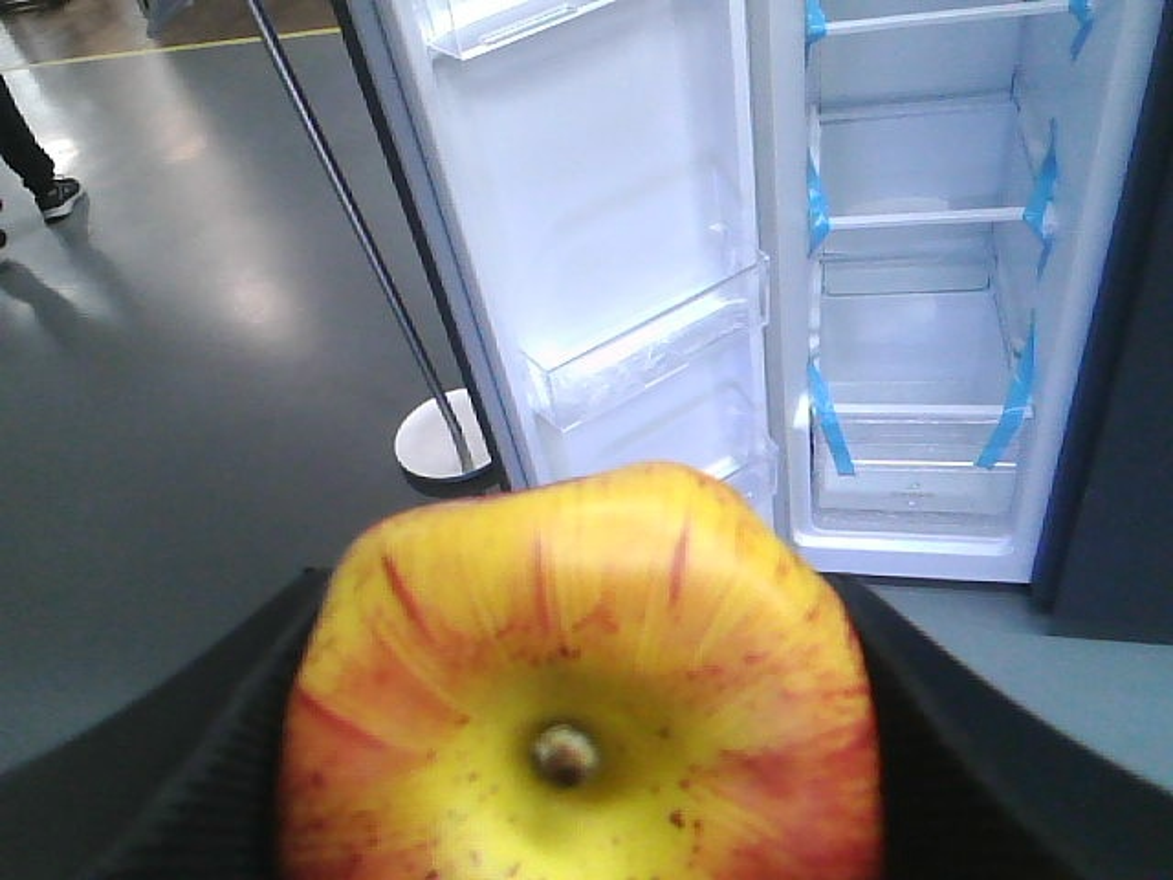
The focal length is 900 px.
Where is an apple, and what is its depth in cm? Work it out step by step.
Location: (580, 679)
Endpoints: (299, 671), (864, 671)
Apparent size = 864 - 299 = 565 px
Real size ≈ 5.6 cm
Distance from the camera = focal length × real size / apparent size = 900 × 5.6 / 565 = 8.9 cm
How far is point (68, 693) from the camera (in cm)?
165.7
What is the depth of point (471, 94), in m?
0.751
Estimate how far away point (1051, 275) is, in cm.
114.9
